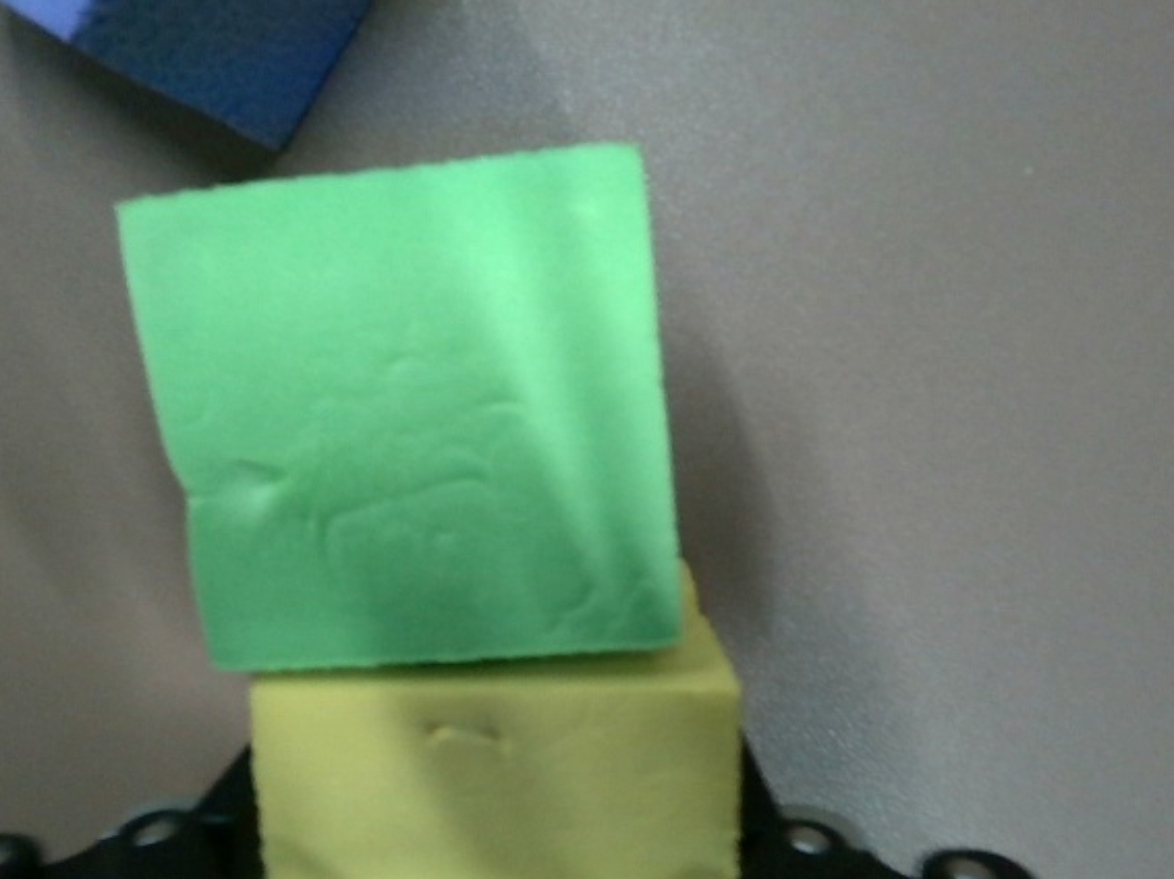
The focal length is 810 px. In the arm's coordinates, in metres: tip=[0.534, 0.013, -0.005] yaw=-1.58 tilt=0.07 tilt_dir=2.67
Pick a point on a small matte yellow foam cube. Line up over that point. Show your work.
Small matte yellow foam cube: pixel (534, 807)
Going straight down, the gripper lands at: (506, 763)
Gap right in the image: about 0.010 m
Gap up in the image: about 0.027 m, after correcting for the viewing angle (in raw pixels, the point is below the landing spot)
Image right, in the arm's axes = (cos(yaw), sin(yaw)) = (cos(-1.58), sin(-1.58)) = (-0.009, -1.000)
Image up, in the arm's axes = (-sin(yaw), cos(yaw)) = (1.000, -0.009)
Move = gap right * image right + gap up * image up = 0.010 * (-0.009, -1.000) + 0.027 * (1.000, -0.009) = (0.027, -0.010) m
New position = tip + move = (0.534, 0.013) + (0.027, -0.010) = (0.561, 0.003) m
Distance to move = sqrt(0.027^2 + (-0.010)^2) = 0.029 m
Lined up before the move (within 0.02 m)? 0.029 >= 0.02, so no
